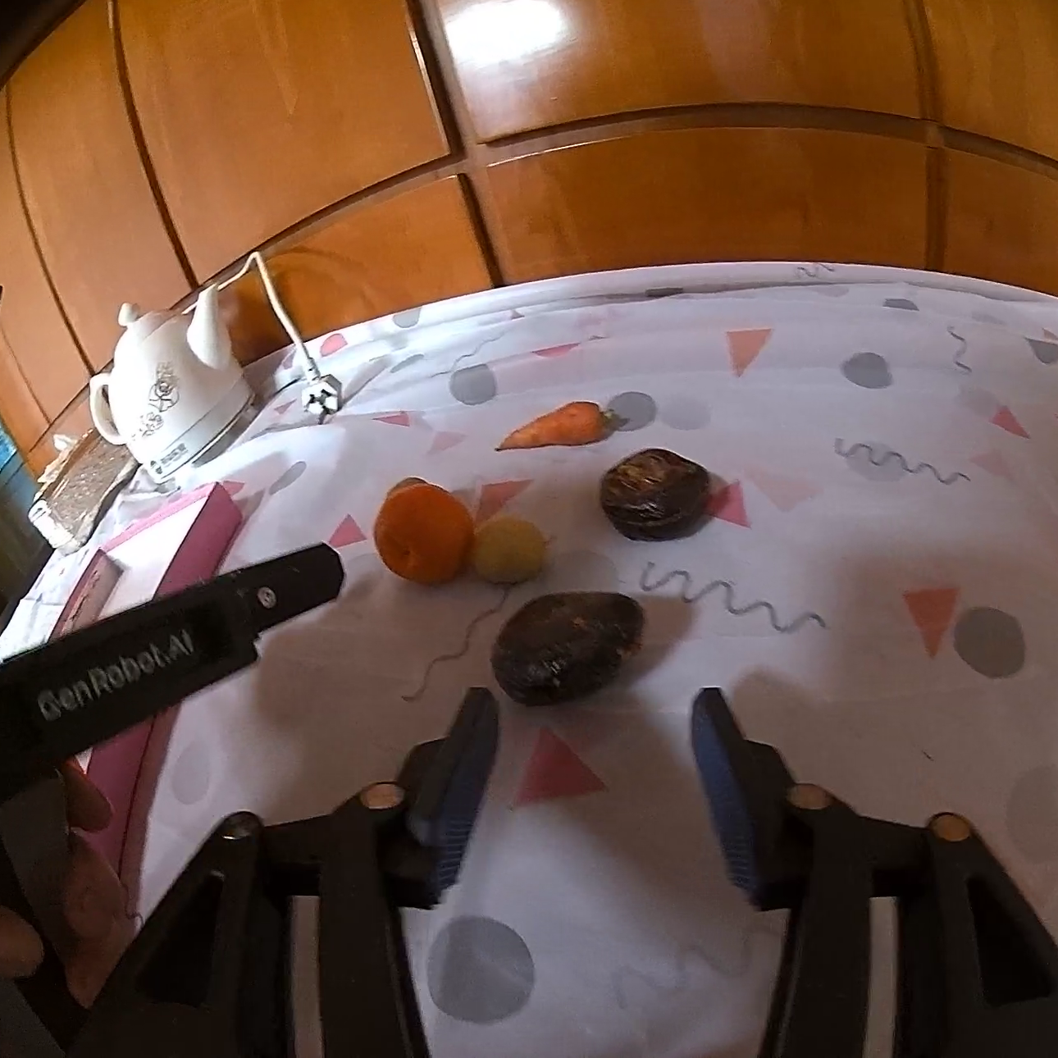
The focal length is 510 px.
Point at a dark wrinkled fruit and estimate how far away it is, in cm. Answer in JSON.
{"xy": [565, 645], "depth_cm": 13.5}
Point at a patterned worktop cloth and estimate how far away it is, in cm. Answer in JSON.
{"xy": [971, 574], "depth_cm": 15.1}
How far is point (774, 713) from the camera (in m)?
0.138
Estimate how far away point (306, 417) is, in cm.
36.3
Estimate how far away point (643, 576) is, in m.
0.185
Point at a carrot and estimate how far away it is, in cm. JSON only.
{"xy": [579, 422], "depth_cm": 23.9}
